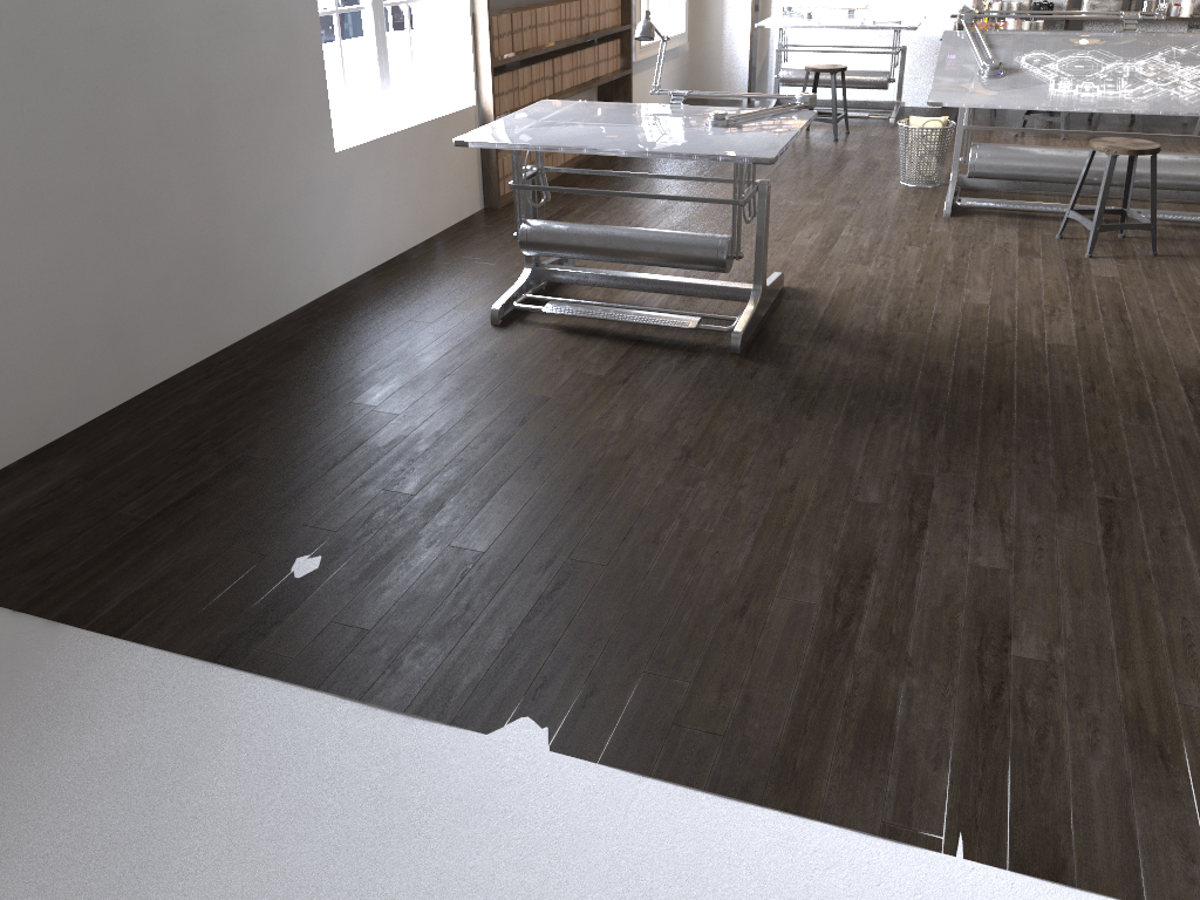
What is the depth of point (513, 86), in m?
6.435
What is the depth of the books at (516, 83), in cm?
652.3
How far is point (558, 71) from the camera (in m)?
7.029
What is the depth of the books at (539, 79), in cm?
681.9
